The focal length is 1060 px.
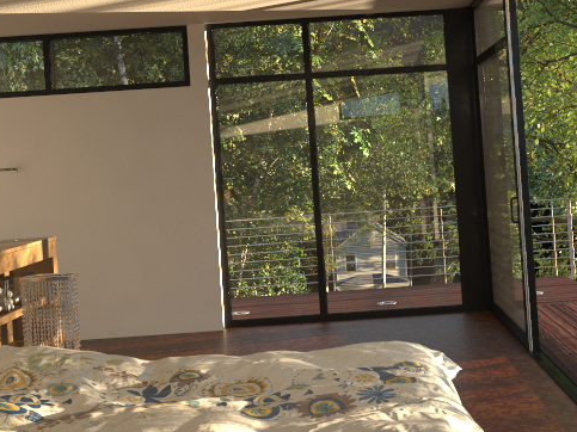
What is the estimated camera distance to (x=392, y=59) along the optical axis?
8550 millimetres

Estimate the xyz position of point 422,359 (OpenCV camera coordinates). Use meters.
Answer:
(0.48, 0.52, 3.84)

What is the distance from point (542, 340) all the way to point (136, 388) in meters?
4.05

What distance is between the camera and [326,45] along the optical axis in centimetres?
857

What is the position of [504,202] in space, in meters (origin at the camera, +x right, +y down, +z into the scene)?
(1.51, -0.09, 7.33)

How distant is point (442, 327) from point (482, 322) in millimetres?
324

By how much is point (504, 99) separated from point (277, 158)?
2292 mm

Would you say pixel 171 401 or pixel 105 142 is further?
pixel 105 142

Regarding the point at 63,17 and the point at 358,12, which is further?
the point at 358,12

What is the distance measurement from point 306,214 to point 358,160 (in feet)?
2.01

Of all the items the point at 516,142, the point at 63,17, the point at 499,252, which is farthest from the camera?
the point at 499,252

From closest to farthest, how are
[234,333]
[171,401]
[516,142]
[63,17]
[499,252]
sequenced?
[171,401], [63,17], [516,142], [499,252], [234,333]

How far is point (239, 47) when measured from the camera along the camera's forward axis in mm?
8607

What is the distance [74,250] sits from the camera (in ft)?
28.4

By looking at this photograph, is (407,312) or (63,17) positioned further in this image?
(407,312)

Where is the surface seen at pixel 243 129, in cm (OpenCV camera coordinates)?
(-37, -71, 864)

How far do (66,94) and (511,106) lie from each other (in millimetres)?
3766

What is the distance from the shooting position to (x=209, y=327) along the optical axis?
28.4 feet

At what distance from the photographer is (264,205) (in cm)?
867

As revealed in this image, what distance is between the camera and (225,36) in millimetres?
8610

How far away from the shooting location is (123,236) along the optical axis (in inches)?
340

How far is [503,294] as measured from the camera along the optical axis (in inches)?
305

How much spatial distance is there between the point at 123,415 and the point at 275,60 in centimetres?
579
